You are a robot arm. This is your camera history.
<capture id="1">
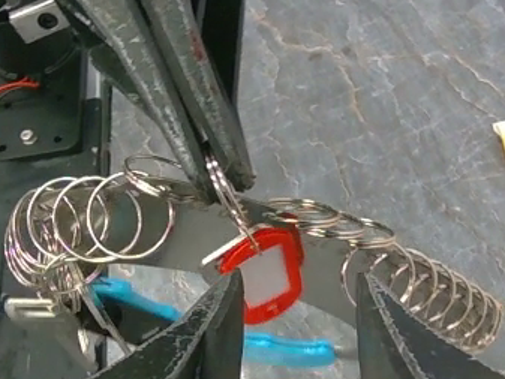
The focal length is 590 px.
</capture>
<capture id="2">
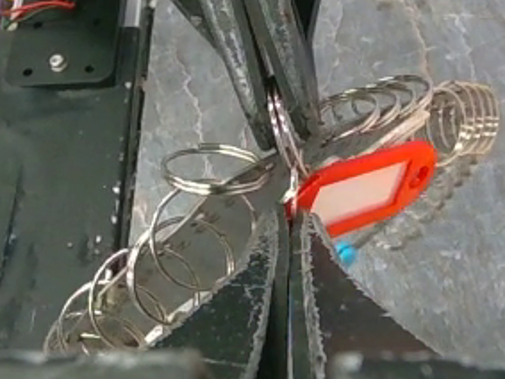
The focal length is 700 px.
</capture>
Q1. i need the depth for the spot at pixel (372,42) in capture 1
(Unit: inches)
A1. From the look of it, the spot at pixel (372,42) in capture 1 is 17.9 inches from the camera.

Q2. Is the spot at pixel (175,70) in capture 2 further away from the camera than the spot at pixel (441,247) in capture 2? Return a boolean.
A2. true

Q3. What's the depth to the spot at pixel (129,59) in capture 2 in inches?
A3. The z-distance from the camera to the spot at pixel (129,59) in capture 2 is 18.1 inches.

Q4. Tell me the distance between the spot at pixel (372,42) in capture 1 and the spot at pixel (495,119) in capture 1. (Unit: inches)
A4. Taking depth into account, the spot at pixel (372,42) in capture 1 and the spot at pixel (495,119) in capture 1 are 4.5 inches apart.

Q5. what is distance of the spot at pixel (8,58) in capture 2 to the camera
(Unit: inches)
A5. The depth of the spot at pixel (8,58) in capture 2 is 18.1 inches.

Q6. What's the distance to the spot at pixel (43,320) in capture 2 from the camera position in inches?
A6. The spot at pixel (43,320) in capture 2 has a depth from the camera of 15.0 inches.

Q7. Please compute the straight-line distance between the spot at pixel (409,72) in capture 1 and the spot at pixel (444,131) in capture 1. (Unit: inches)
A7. distance from the spot at pixel (409,72) in capture 1 to the spot at pixel (444,131) in capture 1 is roughly 2.3 inches

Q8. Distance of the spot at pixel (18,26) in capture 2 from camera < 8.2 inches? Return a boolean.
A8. false

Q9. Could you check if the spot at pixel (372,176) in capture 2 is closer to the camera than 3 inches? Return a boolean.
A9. false

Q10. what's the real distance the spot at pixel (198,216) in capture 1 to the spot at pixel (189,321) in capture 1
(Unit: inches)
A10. Going straight from the spot at pixel (198,216) in capture 1 to the spot at pixel (189,321) in capture 1 covers 1.9 inches.

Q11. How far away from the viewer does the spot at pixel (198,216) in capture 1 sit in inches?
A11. The distance from the camera to the spot at pixel (198,216) in capture 1 is 6.2 inches.

